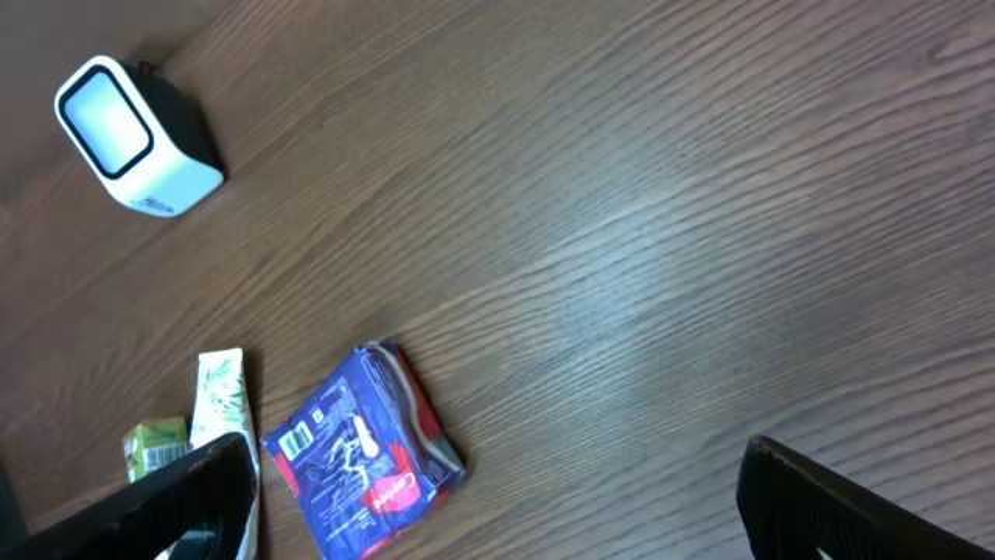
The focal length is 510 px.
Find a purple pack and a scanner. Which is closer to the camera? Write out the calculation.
Purple pack: at (361, 451), depth ≈ 36.1 cm
Scanner: at (137, 137), depth ≈ 44.4 cm
Comparison: 36.1 < 44.4
Closer: purple pack
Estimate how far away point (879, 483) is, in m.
0.305
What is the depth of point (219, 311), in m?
0.495
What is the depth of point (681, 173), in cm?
35.2
